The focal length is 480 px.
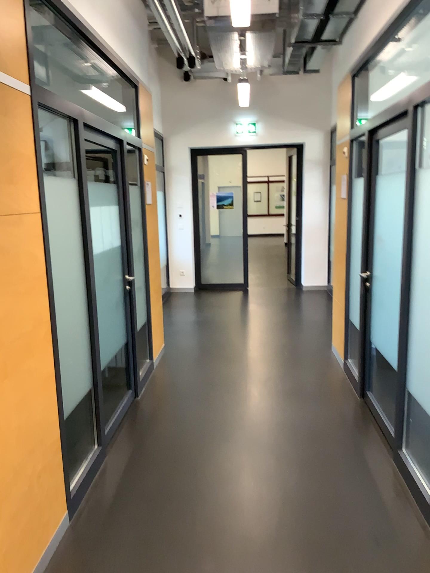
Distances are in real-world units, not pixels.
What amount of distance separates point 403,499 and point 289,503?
610 mm

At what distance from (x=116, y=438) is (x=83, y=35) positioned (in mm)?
2617

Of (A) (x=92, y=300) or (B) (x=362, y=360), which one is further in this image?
(B) (x=362, y=360)

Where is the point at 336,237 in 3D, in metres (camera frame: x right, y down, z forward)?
(1.18, -0.42, 4.61)

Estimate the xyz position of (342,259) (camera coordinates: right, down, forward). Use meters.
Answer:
(1.16, -0.19, 4.32)

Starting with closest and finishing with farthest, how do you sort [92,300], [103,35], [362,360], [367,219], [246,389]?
[92,300] < [103,35] < [367,219] < [362,360] < [246,389]

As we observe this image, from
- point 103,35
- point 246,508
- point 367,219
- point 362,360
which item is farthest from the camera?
point 362,360

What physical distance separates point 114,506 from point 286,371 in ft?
7.39

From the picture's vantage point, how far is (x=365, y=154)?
11.5ft

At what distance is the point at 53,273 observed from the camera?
235cm

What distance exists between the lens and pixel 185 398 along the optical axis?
3.91m

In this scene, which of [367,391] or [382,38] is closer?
[382,38]

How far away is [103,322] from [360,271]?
6.48 feet

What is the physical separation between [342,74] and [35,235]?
324 cm

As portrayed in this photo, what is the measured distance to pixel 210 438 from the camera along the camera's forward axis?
3.24m

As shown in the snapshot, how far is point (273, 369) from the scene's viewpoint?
4.49 metres

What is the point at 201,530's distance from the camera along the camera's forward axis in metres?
2.35

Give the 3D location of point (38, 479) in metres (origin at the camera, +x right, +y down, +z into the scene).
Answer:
(-0.77, 0.87, 2.08)

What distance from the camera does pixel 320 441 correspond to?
3.17 meters

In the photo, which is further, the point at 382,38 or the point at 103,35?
the point at 103,35

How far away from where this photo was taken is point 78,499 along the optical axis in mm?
2570

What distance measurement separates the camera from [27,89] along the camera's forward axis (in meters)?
1.95

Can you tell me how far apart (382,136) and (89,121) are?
1.83 m
